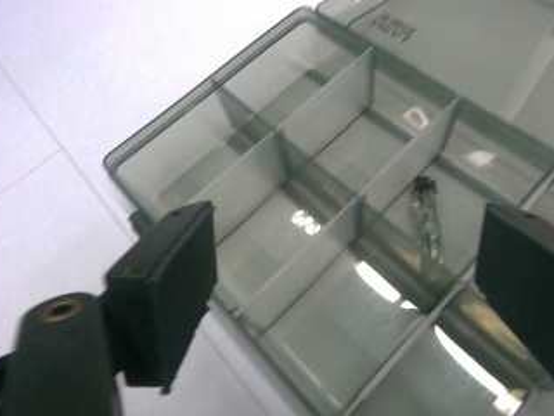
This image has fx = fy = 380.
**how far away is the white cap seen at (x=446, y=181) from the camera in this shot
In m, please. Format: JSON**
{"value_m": null}

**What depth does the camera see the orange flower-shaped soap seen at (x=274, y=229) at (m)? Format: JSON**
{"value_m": null}

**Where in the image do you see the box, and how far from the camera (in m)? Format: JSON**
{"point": [231, 174], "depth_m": 0.163}

